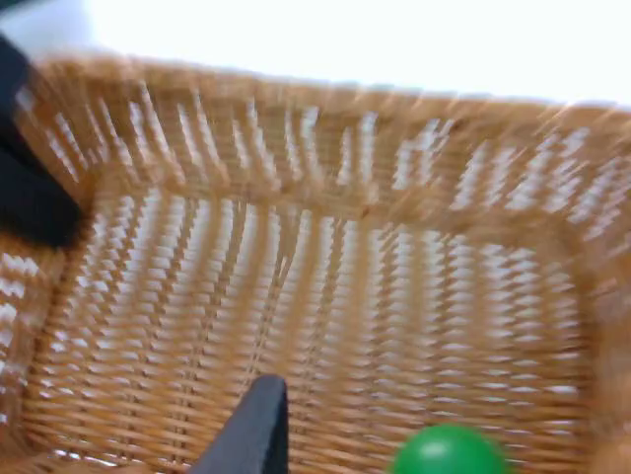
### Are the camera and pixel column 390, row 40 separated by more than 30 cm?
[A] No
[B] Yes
B

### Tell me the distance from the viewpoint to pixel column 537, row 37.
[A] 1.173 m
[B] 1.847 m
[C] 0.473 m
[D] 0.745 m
C

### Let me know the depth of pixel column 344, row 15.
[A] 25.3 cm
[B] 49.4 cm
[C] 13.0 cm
B

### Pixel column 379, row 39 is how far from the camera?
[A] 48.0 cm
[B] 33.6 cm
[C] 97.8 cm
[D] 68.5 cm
A

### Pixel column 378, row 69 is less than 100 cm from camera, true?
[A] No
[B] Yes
B

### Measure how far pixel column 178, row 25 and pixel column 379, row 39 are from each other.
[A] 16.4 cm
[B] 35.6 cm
A

